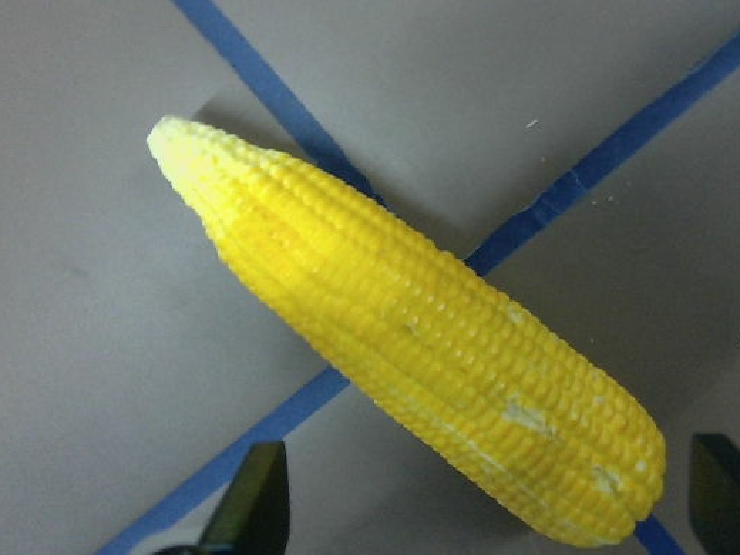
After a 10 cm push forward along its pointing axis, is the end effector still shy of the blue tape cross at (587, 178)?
No
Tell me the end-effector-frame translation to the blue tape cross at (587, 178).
Right: 3.9 cm, up: 6.3 cm and forward: 7.0 cm
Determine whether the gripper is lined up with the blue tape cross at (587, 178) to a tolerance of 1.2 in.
No
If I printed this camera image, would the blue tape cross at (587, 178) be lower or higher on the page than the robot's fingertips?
Higher
